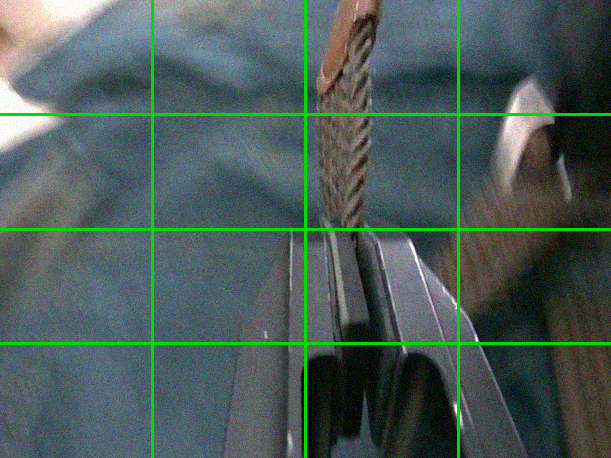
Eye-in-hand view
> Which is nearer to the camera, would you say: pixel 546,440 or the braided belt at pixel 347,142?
the braided belt at pixel 347,142
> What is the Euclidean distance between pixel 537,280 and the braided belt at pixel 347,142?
8.0 centimetres
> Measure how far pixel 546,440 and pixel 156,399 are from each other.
13.8 centimetres
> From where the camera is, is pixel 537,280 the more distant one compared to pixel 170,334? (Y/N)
N
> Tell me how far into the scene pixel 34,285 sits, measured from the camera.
21.8 centimetres
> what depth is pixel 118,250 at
21.5 centimetres
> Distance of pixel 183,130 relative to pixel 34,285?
11.7 centimetres
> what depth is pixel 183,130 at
24.9 centimetres
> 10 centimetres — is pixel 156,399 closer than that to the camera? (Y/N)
N
